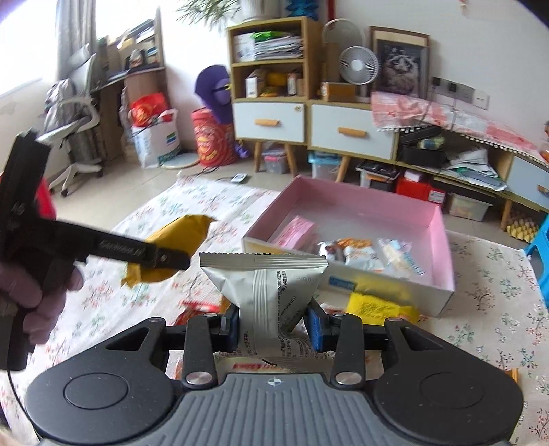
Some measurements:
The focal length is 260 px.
What depth would a depth sensor at the camera report for the silver snack packet at (270, 284) (m)?
Answer: The depth is 0.120 meters.
Identify whichever of pixel (292, 53) and pixel (124, 404) lies farther from the camera.
Answer: My answer is pixel (292, 53).
Work out how far pixel (238, 103) is from the camera's viewpoint. Answer in m.
Answer: That's 1.104 meters.
